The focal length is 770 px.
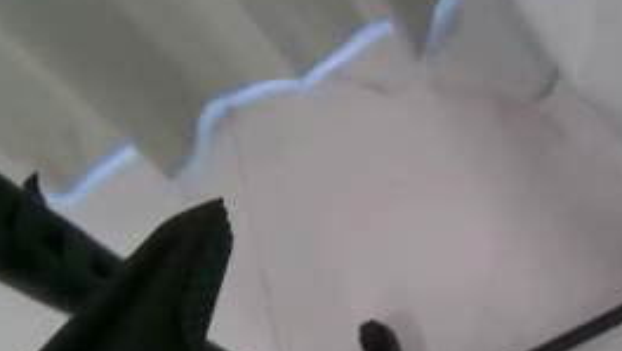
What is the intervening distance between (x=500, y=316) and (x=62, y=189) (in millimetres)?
758

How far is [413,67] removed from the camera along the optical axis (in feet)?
3.705

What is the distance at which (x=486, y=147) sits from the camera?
99.8 centimetres

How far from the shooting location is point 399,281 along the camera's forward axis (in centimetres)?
95.2

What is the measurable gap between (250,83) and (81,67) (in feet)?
0.804

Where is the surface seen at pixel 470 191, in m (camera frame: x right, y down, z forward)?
(0.207, 0.021, 0.974)

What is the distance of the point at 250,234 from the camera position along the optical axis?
3.597 feet

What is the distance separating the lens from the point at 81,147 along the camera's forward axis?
125.9cm

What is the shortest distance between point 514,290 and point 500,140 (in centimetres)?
22.1

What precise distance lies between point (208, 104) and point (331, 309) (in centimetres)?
41.9

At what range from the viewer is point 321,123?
3.783 feet

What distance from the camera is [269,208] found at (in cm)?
111.3

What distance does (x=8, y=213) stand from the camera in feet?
1.248

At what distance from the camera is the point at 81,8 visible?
1072 mm

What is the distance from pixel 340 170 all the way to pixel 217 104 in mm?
257

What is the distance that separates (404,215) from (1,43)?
0.532 m

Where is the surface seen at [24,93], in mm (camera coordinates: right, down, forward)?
(-381, -109, 1152)

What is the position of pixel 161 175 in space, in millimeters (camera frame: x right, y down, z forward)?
(-221, 3, 1243)
